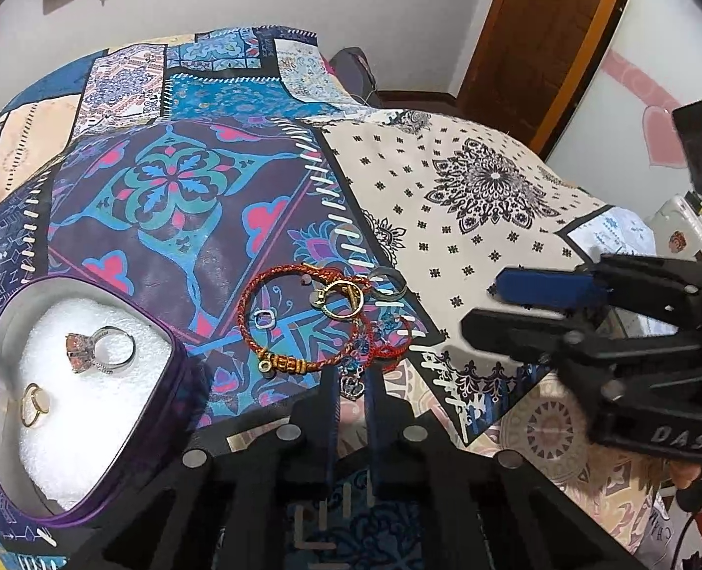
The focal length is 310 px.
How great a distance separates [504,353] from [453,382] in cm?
3.6

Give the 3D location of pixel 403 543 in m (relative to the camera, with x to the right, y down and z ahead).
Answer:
(0.019, 0.094, 0.081)

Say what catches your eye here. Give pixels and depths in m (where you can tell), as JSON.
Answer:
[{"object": "quilt", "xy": [453, 200], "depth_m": 0.205}, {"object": "small charm", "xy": [353, 387], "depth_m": 0.125}, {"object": "box", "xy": [83, 400]}, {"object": "red bracelet", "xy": [283, 320]}]

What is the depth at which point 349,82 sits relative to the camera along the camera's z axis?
47.02 inches

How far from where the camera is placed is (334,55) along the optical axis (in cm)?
125.0

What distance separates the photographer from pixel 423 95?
1756mm

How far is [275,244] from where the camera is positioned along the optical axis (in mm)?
159

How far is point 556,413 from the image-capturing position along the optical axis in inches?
4.73

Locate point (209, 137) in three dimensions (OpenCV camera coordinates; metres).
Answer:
(-0.100, -0.105, 0.183)

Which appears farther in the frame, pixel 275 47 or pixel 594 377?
pixel 275 47

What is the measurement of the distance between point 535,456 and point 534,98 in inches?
73.96

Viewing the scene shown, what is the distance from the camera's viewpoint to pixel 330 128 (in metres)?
0.211

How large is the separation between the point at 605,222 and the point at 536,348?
6.24 inches

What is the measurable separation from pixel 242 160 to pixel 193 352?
120mm

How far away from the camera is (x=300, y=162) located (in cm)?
18.7

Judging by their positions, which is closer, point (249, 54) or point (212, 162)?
point (212, 162)

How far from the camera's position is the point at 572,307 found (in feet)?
0.396

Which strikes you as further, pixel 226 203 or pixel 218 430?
pixel 226 203
